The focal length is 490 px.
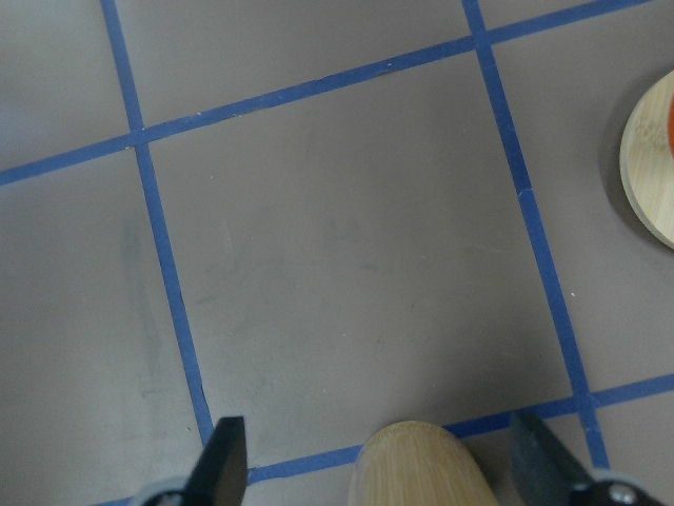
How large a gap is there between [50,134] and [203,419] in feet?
0.732

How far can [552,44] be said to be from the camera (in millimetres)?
312

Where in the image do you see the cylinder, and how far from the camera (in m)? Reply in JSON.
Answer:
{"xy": [422, 470], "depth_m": 0.239}

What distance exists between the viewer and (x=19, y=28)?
346 millimetres

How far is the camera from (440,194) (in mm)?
315

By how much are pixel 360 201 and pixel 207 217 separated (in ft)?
0.336

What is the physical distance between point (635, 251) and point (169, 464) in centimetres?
32.9

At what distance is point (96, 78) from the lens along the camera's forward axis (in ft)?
1.111

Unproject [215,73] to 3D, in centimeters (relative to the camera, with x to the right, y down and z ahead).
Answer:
(-8.4, -12.1, 33.1)

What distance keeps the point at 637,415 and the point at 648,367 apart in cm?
3.0

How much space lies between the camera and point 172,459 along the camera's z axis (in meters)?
0.324

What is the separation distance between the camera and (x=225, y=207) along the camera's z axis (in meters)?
0.327

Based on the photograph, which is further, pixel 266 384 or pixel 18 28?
pixel 18 28

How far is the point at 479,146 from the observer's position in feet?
1.029

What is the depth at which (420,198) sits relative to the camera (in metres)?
0.316

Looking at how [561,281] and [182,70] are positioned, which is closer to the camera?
[561,281]

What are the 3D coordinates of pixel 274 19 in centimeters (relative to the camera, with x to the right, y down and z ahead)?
(-4.4, -15.7, 32.9)
